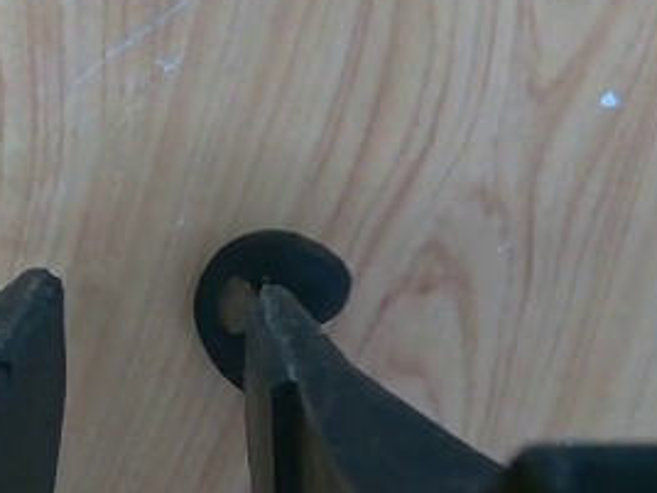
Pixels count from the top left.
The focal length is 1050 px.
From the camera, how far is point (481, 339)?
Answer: 7.5 inches.
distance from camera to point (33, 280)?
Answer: 6.1 inches.
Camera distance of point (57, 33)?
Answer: 6.1 inches.
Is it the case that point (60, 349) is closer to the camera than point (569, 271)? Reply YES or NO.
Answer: YES.
